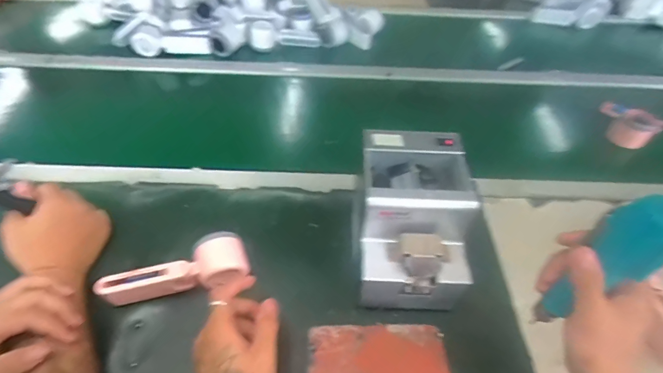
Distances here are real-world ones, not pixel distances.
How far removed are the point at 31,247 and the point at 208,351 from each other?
0.820ft

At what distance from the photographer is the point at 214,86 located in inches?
46.55

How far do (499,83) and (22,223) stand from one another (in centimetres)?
89.3

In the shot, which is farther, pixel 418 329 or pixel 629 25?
pixel 629 25

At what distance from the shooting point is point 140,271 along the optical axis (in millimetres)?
436

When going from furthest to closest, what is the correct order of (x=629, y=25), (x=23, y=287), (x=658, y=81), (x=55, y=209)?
(x=629, y=25) → (x=658, y=81) → (x=55, y=209) → (x=23, y=287)

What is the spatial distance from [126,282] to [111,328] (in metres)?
0.056

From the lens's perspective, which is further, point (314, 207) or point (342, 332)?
point (314, 207)

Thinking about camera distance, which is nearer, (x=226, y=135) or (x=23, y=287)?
(x=23, y=287)

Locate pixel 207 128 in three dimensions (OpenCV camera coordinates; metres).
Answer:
(-0.448, -0.210, 1.317)

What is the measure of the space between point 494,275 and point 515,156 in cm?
47.3

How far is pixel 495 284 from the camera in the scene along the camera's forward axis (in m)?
0.481

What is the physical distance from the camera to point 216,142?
1.361m

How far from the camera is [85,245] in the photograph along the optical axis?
1.494 ft

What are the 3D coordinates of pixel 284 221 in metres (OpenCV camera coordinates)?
(-0.069, 0.052, 0.533)

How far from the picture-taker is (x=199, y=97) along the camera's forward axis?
3.997ft

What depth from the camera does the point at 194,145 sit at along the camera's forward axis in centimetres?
136.8

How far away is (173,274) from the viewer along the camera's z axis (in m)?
0.437

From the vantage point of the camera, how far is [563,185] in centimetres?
59.6

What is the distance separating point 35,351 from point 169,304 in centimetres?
13.1

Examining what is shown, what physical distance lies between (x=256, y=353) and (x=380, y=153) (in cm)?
25.8

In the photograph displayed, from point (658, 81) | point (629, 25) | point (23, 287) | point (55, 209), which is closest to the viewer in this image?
point (23, 287)

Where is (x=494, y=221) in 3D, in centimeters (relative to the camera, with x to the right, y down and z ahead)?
(27.7, 6.0, 62.1)
